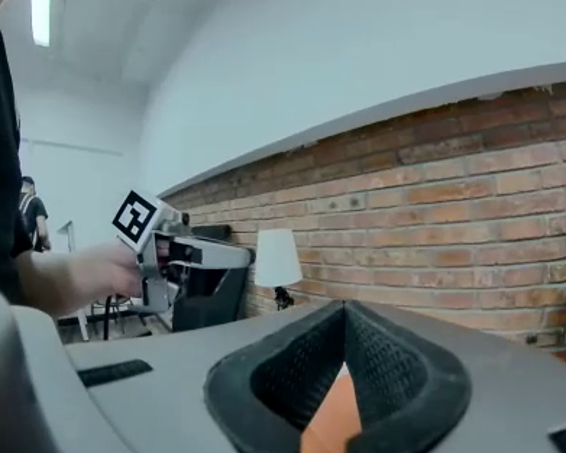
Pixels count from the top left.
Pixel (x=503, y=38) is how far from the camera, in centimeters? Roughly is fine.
20 cm

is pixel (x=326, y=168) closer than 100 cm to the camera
Yes

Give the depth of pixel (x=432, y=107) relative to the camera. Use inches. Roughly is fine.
18 in

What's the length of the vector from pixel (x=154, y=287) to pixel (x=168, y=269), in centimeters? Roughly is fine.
3 cm

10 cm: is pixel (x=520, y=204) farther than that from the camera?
Yes

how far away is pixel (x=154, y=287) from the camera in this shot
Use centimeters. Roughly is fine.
30 cm

